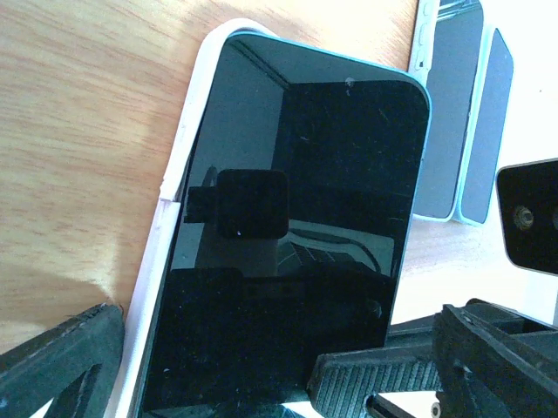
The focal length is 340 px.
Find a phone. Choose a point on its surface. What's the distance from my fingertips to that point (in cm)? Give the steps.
Where the fingertips would meet: pixel (278, 327), depth ~ 9.5 cm
Phone: pixel (283, 256), depth ~ 10.8 cm
Forward = object depth - fingertip depth = 10.8 - 9.5 = 1.3 cm
Right of the fingertips ~ 0.2 cm
Down from the fingertips ~ -1.8 cm
Distance = sqrt(forward**2 + right**2 + down**2) = sqrt(1.3**2 + 0.2**2 + (-1.8)**2) = 2.2 cm
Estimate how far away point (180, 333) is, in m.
0.103
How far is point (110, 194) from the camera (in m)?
0.093
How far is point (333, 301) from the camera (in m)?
0.112
